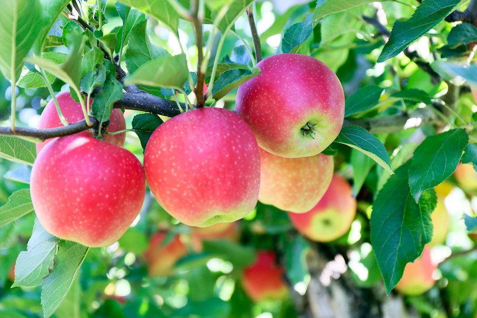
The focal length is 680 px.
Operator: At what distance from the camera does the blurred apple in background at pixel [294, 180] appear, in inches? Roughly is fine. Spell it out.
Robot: twenty-one inches
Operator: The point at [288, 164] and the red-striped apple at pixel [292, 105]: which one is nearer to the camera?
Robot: the red-striped apple at pixel [292, 105]
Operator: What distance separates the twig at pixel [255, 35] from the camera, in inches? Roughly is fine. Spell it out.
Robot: twenty inches
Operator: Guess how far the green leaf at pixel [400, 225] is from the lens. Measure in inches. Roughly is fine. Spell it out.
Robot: twenty-one inches
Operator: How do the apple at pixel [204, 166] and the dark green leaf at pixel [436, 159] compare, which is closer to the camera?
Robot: the apple
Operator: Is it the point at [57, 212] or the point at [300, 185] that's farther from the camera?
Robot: the point at [300, 185]
